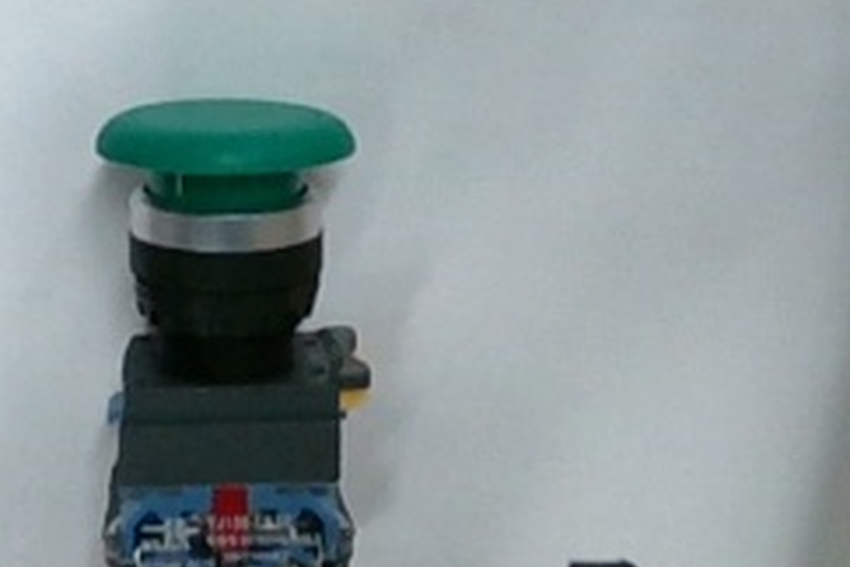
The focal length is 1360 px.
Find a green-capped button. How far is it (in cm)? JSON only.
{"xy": [215, 152], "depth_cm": 19.3}
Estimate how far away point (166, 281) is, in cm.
19.9
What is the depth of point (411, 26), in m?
0.225
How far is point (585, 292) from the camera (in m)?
0.232
